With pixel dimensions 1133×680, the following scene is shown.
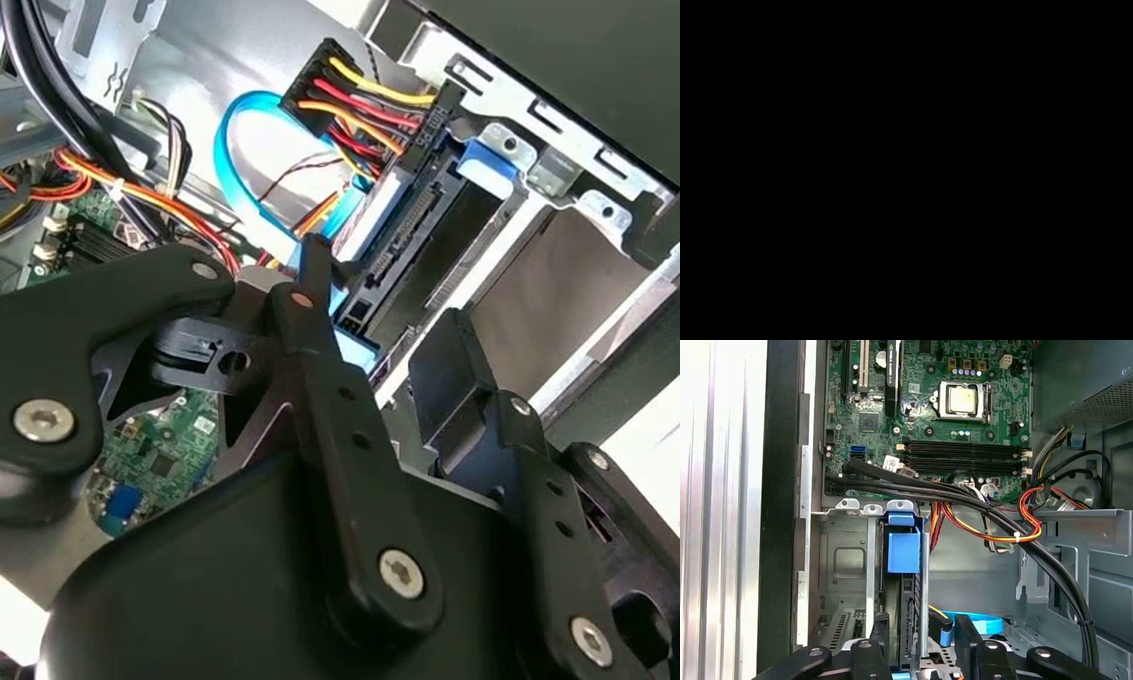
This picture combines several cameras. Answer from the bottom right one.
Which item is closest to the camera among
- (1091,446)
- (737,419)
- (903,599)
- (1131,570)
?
(903,599)

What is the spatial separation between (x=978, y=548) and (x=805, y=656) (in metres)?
0.288

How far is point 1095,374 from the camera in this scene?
25.1cm

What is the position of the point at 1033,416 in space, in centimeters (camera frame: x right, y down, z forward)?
(16.1, -12.2, 35.3)

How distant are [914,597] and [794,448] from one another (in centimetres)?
12.3

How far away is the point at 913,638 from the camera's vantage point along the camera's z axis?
191 mm

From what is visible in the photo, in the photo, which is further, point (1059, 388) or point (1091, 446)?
point (1091, 446)

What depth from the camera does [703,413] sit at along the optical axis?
0.323m

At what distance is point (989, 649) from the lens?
100 millimetres

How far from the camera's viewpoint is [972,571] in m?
0.354

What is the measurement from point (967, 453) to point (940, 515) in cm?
9.7

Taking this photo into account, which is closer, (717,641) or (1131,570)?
(1131,570)

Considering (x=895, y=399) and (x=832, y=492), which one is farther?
(x=832, y=492)

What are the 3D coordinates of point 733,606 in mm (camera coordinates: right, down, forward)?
(-202, 109, 323)

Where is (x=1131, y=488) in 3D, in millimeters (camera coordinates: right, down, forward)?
(262, -29, 322)

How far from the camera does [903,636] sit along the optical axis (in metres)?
0.189

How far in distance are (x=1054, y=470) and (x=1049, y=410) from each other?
69 millimetres

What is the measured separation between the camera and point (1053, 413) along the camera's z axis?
31.3 centimetres

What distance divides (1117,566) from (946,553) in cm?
17.4

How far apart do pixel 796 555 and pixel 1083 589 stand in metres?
0.241

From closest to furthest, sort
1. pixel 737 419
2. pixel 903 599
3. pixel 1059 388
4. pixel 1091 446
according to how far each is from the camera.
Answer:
pixel 903 599 → pixel 1059 388 → pixel 737 419 → pixel 1091 446

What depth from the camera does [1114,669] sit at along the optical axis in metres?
0.214

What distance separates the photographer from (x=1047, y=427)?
0.346m
